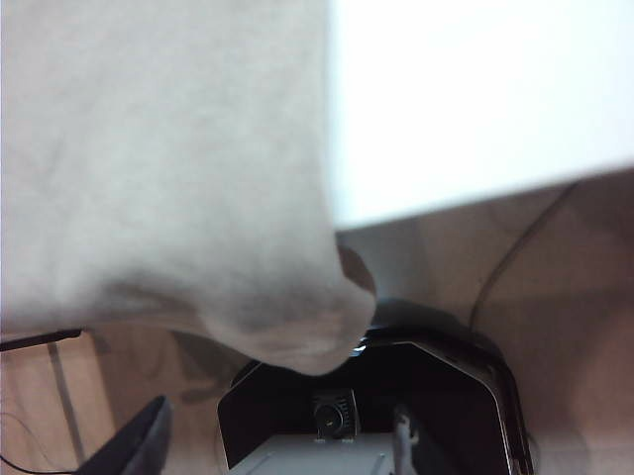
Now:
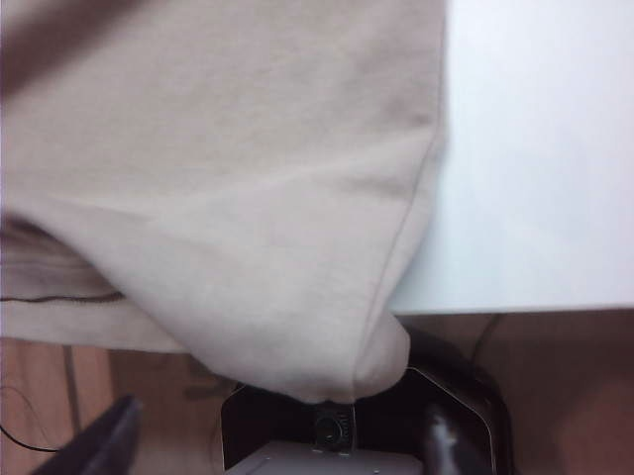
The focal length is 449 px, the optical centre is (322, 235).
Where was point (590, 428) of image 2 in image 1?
[600, 383]
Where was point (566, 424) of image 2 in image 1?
[574, 381]
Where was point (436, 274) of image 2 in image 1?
[329, 172]
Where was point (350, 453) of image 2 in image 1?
[354, 439]
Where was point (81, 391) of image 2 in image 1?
[77, 409]
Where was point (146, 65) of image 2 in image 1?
out of view
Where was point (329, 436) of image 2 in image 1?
[330, 423]
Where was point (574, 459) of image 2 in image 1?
[587, 416]
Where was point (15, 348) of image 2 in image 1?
[5, 374]
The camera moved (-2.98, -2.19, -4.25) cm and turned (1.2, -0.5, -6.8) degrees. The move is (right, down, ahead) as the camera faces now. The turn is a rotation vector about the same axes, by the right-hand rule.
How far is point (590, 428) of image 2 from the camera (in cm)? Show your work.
Same point in image 1: (600, 383)
Lens distortion: small
Corrected for the turn = (600, 383) rotated by (-1.2, 0.5, 6.8) degrees = (587, 427)
Shift in x = 587 - 590 = -3 px, too small to triangulate
Depth ≈ 78.5 cm
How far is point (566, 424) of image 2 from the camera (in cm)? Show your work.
Same point in image 1: (574, 381)
Lens distortion: small
Corrected for the turn = (574, 381) rotated by (-1.2, 0.5, 6.8) degrees = (561, 422)
Shift in x = 561 - 566 = -5 px, too small to triangulate
Depth ≈ 80.0 cm
